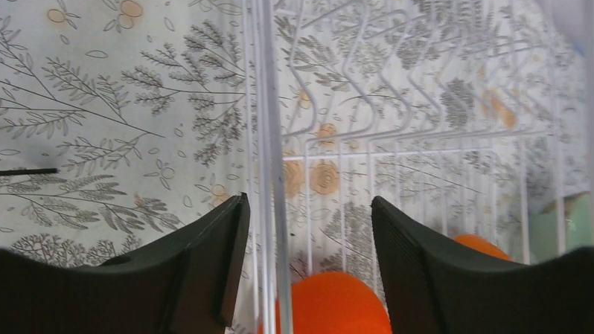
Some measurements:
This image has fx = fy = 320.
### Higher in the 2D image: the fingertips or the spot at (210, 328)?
the fingertips

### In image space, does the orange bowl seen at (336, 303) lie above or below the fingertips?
below

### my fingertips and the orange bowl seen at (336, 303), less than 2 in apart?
no

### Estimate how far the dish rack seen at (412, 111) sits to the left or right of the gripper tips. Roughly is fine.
right: 11 cm

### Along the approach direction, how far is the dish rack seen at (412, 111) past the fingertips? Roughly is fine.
17 cm

